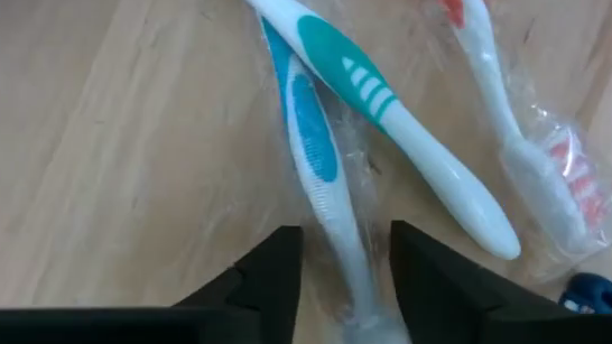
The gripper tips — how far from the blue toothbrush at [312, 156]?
0.037 m
